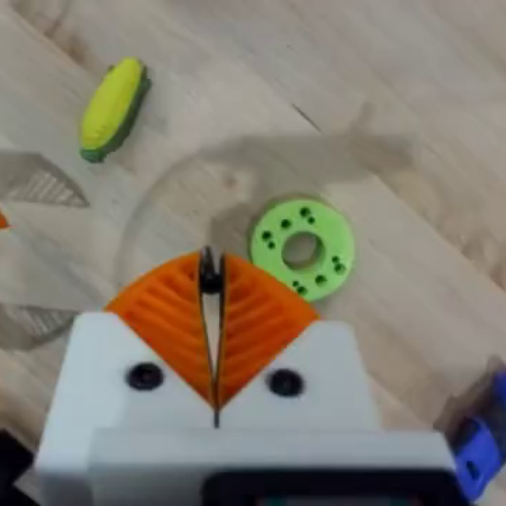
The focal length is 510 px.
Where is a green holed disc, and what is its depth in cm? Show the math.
Pixel: (301, 217)
Edges: (264, 215), (348, 274)
Span in the image = √((348 − 264)² + (274 − 215)²) = 103 px
Real span ≈ 9.0 cm
Distance = focal length × real span / span in the image = 510 × 9.0 / 103 = 44.6 cm
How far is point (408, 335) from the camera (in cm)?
47.5
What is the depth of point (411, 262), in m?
0.46
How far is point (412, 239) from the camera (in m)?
0.46
